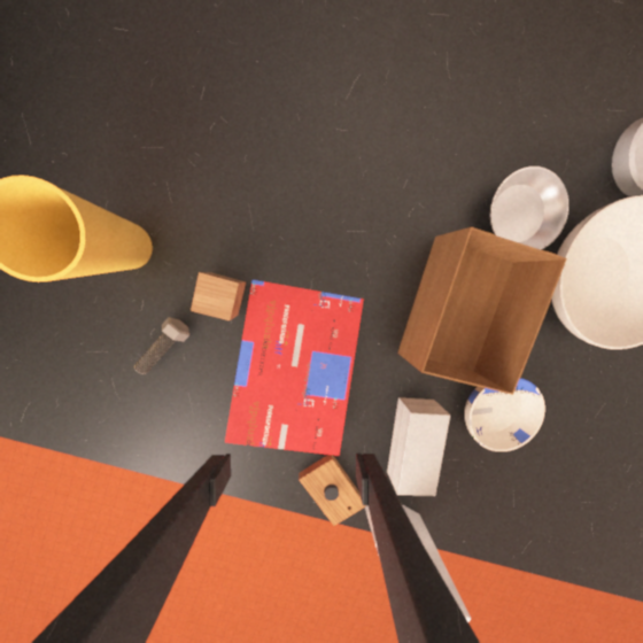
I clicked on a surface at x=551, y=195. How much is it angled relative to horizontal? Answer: 52°
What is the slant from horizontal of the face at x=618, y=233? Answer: 27°
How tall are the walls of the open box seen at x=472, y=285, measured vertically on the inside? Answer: 0.066 meters
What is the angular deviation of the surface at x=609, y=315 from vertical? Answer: 62°
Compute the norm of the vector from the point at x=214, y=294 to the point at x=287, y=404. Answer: 0.144 meters
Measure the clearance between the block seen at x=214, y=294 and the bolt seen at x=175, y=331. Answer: 0.030 meters
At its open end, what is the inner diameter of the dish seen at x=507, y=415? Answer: 0.092 meters
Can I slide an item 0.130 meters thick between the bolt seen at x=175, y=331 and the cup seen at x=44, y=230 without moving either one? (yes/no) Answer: no
